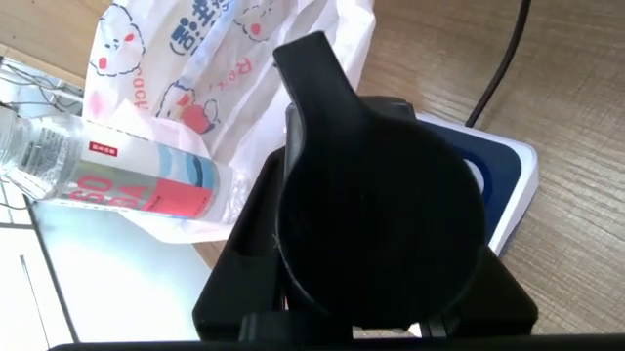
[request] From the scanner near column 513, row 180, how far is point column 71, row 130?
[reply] about 234mm
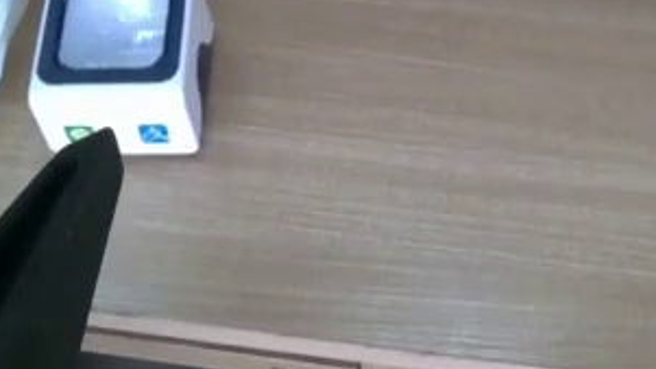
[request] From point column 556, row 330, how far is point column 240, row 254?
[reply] about 189mm
